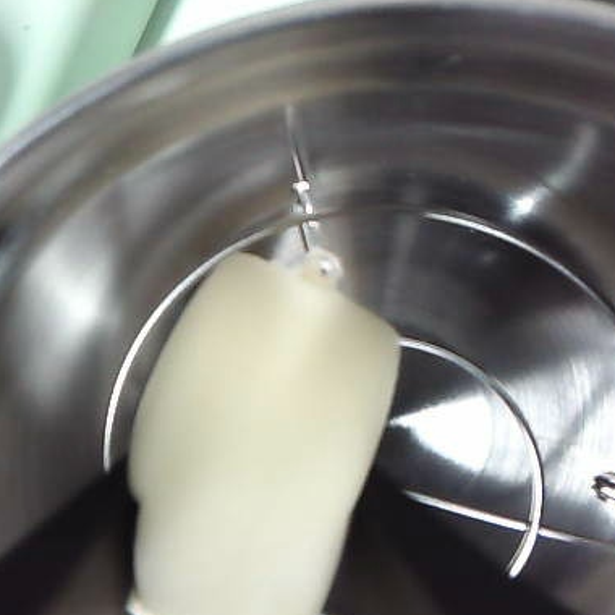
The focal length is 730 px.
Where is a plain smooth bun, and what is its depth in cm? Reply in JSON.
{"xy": [259, 449], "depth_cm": 9.2}
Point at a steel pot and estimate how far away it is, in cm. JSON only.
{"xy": [15, 238], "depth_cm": 9.8}
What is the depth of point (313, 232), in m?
0.147
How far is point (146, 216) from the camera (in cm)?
12.1
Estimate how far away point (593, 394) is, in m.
0.147
